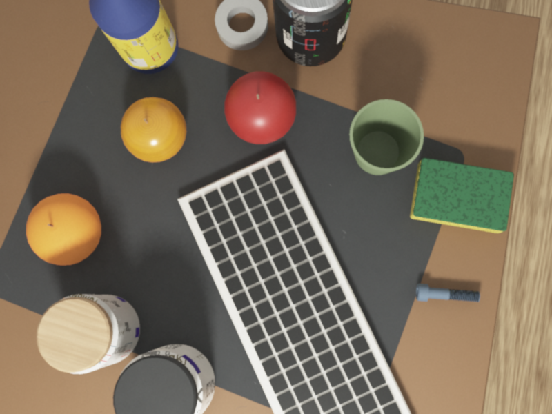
Question: How far does the bolt seen at (445, 294) lie from the point of view of this shot? Report lengths in mm. Tell me briefly.
Answer: Close to 722 mm.

Question: What's the 3D distance the jar seen at (87, 332) to pixel (249, 104)? Report lengths in mm. Tell me briefly.
Answer: ~276 mm

Question: Depth check: is pixel (132, 370) in front of pixel (312, 328) from the camera's point of view?
Answer: yep

Question: Say the depth of the jar seen at (87, 332). Report lengths in mm. Tell me briefly.
Answer: 633 mm.

Question: Estimate depth: pixel (88, 245). Report lengths in mm. Tell me briefly.
Answer: It's roughly 710 mm from the lens.

